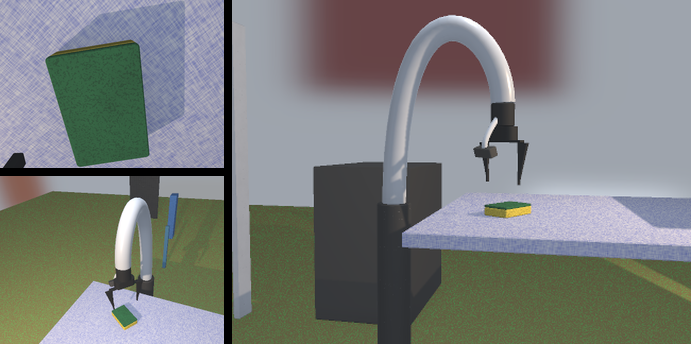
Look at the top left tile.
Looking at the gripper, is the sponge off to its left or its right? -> left
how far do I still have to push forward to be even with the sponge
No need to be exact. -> about 0.05 m
